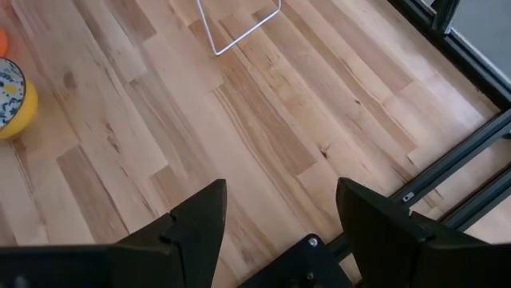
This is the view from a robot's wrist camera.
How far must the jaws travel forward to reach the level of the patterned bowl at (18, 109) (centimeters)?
22.1 centimeters
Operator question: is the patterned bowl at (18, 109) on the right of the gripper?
no
